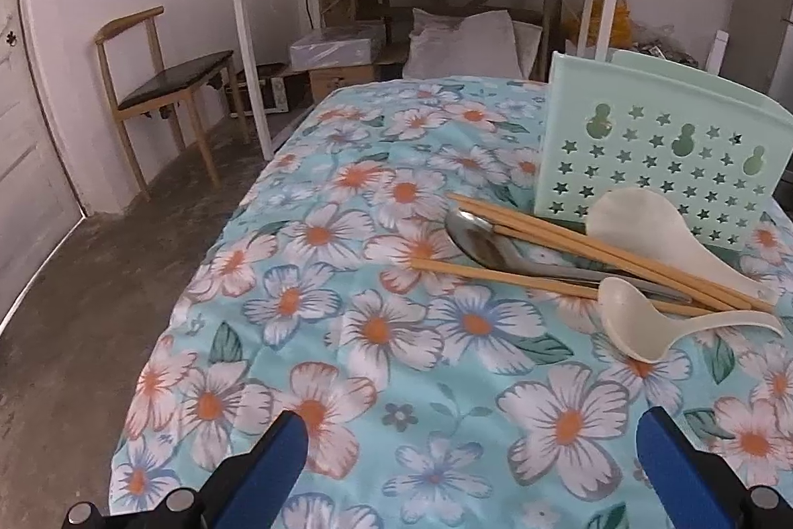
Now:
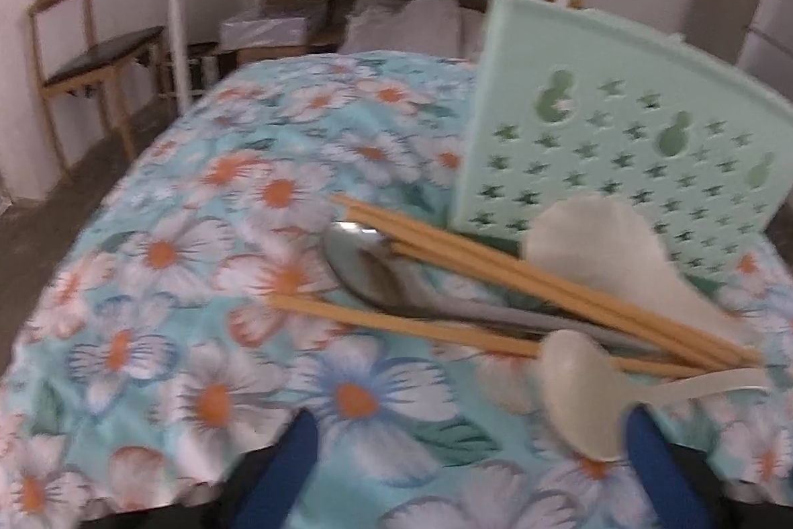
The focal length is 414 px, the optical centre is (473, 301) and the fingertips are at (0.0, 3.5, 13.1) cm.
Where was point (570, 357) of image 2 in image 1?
[618, 295]
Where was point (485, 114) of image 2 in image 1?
[553, 135]
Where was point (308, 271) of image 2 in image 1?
[435, 245]
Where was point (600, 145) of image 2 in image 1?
[632, 152]
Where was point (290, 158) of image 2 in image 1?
[408, 167]
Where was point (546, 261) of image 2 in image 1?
[603, 235]
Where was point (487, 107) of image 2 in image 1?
[554, 131]
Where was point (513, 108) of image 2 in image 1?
[571, 130]
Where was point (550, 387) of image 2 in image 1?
[607, 316]
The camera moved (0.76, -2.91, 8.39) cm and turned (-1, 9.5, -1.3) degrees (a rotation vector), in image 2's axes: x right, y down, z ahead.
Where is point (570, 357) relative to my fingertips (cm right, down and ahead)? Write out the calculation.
In image 1: (618, 295)
Lens distortion: small
Without the rotation = (618, 295) rotated by (1, -9.5, 1.3) degrees = (545, 291)
Parallax in y = 291 - 357 = -66 px
Pixels from centre = 291 - 301 = -10 px
Depth = (focal length × move down - pixels from centre × move ahead) / parallax = (414 × (-2.91) - (-10) × 8.39) / (-66) = (-1204.74 - (-83.9)) / (-66) = -1120.84 / (-66) = 17.0 cm
Right of the camera = (x - centre x) × depth / focal length = (570 - 473) × 17.0 / 414 = 4.0 cm
Down from the camera = (y - centre y) × depth / focal length = (357 - 301) × 17.0 / 414 = 2.3 cm
Offset = (right, down, depth) - fingertips = (4.0, 2.3, 17.0) - (0.0, 3.5, 13.1) = (4.0, -1.2, 3.9) cm
Would closing now pinch that exact spot? no
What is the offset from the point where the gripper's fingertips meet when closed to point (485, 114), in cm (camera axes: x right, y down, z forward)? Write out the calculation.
In image 1: (553, 135)
Lens distortion: too large to triangulate
Depth ≈ 16.2 cm
Right of the camera ≈ 0.5 cm
Down from the camera ≈ -7.9 cm
Offset = (right, down, depth) - fingertips = (0.5, -7.9, 16.2) - (0.0, 3.5, 13.1) = (0.5, -11.4, 3.1) cm
Would closing now pinch that exact spot? no
